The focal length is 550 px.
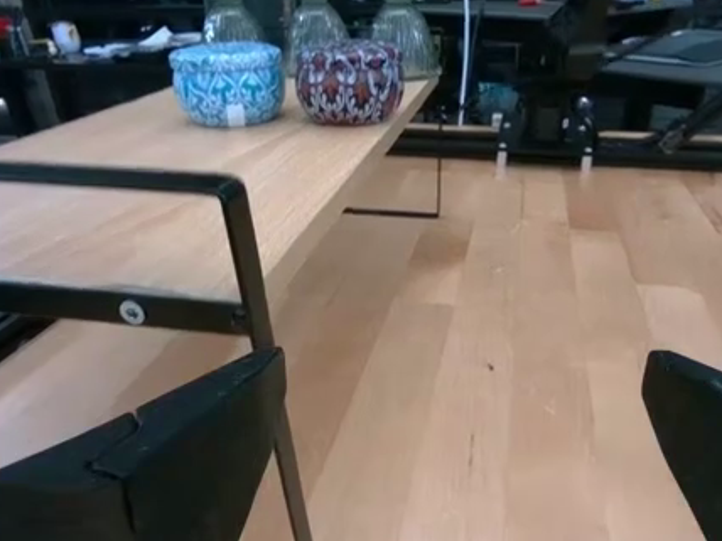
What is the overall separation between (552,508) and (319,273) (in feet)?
0.911

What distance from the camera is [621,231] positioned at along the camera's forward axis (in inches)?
20.55

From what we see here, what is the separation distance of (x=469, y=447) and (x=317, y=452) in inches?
3.29

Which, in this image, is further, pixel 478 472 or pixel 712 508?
pixel 478 472

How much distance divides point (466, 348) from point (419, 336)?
3.6 cm

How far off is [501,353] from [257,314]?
0.876 ft

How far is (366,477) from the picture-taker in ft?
0.930

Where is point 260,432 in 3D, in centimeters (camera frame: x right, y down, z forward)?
(-1.7, 2.8, 9.6)

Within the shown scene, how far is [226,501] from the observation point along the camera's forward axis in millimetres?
85

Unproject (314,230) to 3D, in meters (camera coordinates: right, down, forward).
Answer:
(-0.017, -0.015, 0.209)

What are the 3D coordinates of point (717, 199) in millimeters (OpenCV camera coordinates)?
(404, -80, 581)

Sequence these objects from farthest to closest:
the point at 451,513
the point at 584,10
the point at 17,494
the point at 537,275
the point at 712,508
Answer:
the point at 584,10
the point at 537,275
the point at 451,513
the point at 712,508
the point at 17,494

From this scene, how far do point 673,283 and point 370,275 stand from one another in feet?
0.832

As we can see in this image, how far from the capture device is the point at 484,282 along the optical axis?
0.450 metres

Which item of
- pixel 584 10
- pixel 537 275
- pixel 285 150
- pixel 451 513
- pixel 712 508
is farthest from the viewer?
pixel 584 10

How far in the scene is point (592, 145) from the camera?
0.679m

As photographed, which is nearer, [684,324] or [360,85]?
[360,85]

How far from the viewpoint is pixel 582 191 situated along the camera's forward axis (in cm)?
62.0

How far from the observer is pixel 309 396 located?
34.0 centimetres

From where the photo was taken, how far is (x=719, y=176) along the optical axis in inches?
25.70

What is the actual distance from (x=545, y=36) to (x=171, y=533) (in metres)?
0.690

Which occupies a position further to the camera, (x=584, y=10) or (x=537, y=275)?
(x=584, y=10)

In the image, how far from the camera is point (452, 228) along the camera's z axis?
1.788 feet
